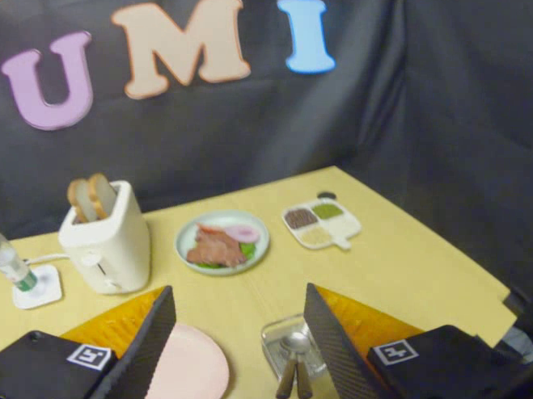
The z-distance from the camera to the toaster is 36.9 cm.
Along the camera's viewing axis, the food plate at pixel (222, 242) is 51.8 cm out.
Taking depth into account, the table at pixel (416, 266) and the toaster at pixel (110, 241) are 58.2 cm apart.
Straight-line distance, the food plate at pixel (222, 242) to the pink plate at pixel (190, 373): 29.8 cm.
